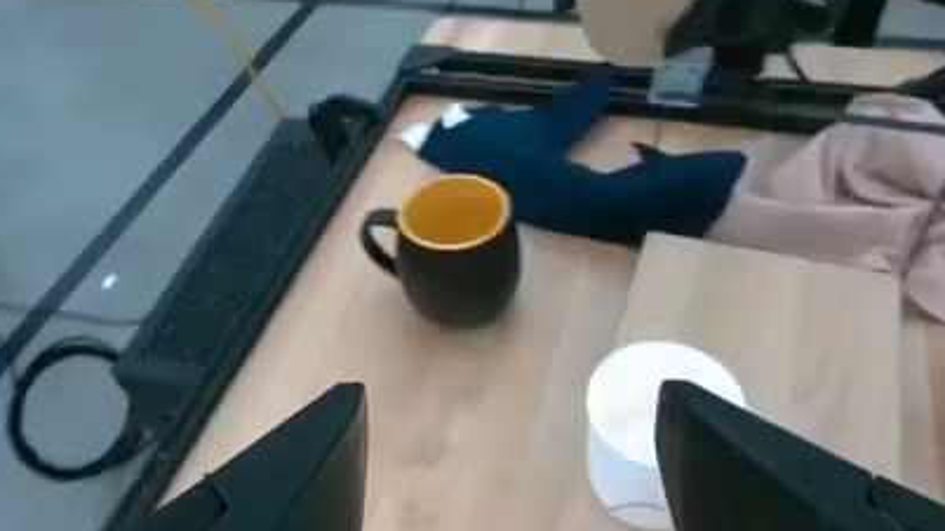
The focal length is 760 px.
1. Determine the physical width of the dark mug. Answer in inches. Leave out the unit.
3.9
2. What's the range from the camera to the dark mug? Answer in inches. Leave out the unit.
22.8
